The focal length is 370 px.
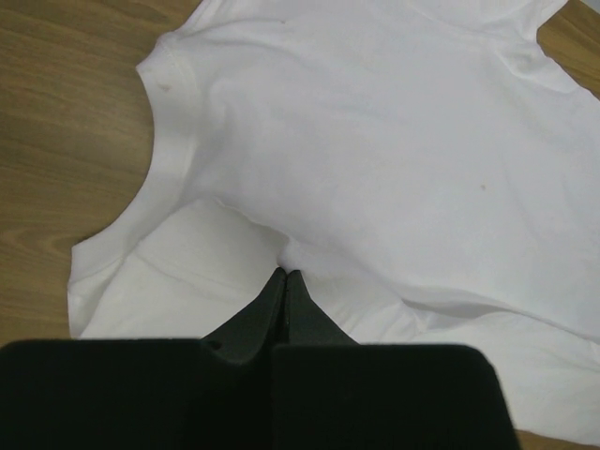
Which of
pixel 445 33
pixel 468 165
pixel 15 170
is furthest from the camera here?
pixel 468 165

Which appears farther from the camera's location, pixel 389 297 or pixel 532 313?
pixel 532 313

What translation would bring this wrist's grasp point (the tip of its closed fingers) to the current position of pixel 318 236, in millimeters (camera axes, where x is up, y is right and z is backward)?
(13, 19, -151)

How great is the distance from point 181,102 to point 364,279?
20.6 centimetres

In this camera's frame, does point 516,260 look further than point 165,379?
Yes

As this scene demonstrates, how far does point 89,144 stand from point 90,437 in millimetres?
257

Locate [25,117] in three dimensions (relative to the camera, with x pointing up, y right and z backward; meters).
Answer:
(0.070, -0.174, -0.228)

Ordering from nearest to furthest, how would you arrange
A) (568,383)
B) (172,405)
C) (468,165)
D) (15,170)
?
(172,405)
(15,170)
(468,165)
(568,383)

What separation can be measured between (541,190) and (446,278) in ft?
0.418

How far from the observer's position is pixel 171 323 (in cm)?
28.4

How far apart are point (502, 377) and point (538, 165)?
0.748 feet

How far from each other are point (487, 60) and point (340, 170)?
0.512 ft

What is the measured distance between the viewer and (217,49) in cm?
24.8

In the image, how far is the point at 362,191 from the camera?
0.301 meters

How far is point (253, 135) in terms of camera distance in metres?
0.268

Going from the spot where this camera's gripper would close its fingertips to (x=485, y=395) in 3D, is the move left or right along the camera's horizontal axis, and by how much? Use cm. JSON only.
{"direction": "right", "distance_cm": 2.2}

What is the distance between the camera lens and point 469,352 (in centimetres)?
3.3

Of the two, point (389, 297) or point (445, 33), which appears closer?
point (445, 33)

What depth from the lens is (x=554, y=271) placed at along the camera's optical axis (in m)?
0.382

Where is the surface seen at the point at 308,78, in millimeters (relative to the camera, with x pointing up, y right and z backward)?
(111, 5, -269)

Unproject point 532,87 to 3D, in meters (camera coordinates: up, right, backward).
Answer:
(0.126, 0.205, -0.322)

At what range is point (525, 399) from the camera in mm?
414

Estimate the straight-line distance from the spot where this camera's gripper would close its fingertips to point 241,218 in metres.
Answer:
0.140

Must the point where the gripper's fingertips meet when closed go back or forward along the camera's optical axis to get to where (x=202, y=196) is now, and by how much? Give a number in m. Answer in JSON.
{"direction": "forward", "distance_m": 0.119}

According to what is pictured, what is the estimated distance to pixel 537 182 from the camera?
0.349m

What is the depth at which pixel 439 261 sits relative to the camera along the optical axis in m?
0.339

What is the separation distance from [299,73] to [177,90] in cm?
8.7
